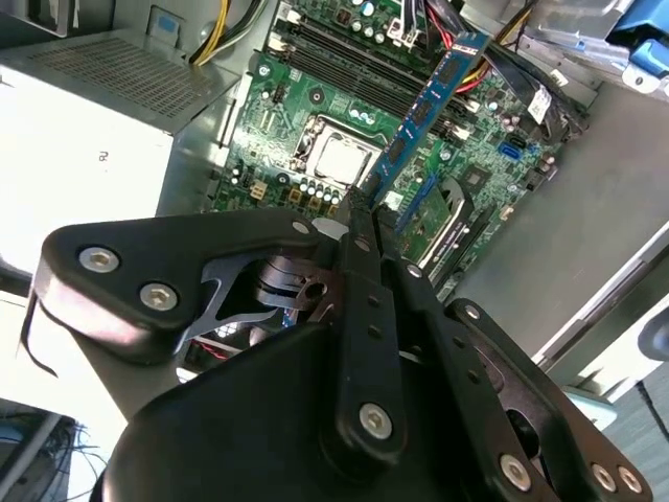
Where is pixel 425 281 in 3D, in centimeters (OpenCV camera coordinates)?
(2.8, 1.0, 12.6)

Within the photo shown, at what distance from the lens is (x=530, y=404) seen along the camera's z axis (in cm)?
9.6

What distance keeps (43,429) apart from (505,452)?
209.9 centimetres

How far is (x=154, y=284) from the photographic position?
7.4cm

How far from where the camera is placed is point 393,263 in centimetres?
13.1

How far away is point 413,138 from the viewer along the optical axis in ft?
0.52

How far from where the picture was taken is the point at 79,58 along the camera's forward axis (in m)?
0.22

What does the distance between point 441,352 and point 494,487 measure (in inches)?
1.19

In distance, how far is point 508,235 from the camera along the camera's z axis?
359mm

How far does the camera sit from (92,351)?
6.9 centimetres

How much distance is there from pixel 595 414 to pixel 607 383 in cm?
4.0

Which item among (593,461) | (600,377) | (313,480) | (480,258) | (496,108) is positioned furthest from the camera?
(600,377)

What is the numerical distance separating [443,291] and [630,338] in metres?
0.23

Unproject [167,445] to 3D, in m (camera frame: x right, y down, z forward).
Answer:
(-0.021, 0.025, 0.053)

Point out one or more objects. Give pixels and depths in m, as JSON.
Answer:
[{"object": "blue stick", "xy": [429, 105], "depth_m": 0.158}]

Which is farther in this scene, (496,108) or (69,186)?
(496,108)

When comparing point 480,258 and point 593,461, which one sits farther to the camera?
point 480,258

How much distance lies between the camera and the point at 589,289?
24.5 cm
